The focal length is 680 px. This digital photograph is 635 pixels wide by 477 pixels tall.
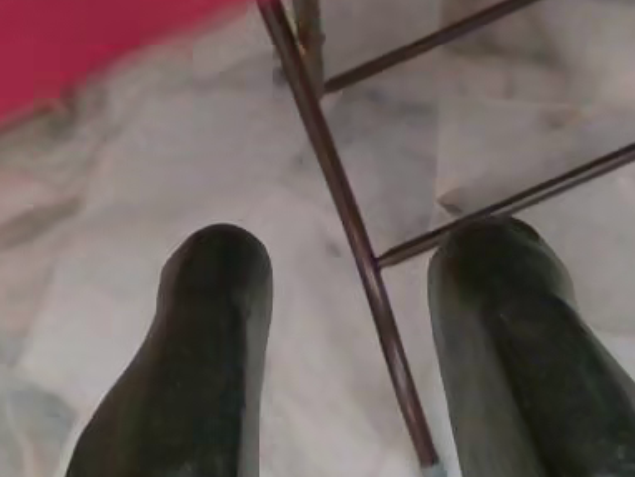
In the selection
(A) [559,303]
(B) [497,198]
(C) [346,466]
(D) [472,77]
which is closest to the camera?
(A) [559,303]

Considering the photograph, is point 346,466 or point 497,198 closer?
point 346,466

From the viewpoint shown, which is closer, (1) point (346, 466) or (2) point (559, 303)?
(2) point (559, 303)

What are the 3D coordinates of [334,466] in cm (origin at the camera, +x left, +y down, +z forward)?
(-1.9, 24.8, 72.9)

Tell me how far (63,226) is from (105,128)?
193 millimetres

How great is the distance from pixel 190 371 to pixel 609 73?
925 mm

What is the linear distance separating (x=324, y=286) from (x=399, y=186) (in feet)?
0.54

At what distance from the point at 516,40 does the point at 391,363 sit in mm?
515

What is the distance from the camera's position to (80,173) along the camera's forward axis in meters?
1.07

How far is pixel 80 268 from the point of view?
0.96 meters

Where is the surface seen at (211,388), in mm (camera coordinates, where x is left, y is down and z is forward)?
(10, 15, 66)

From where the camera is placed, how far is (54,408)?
85.6 cm

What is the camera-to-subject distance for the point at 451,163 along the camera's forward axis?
0.87 metres

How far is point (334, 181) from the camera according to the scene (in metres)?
0.69

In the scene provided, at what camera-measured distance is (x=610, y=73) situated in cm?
87.2

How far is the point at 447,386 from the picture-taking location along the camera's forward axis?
0.10 meters

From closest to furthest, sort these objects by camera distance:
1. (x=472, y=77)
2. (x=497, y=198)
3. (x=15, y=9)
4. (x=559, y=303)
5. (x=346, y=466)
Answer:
1. (x=15, y=9)
2. (x=559, y=303)
3. (x=346, y=466)
4. (x=497, y=198)
5. (x=472, y=77)

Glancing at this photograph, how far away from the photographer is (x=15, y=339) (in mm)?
930

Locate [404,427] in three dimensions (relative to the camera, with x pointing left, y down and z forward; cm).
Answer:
(-9.5, 20.5, 72.7)

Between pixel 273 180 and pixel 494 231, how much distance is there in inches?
33.75

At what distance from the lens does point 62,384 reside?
2.854ft

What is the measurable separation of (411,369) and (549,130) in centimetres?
35.7

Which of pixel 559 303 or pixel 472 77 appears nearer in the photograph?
pixel 559 303
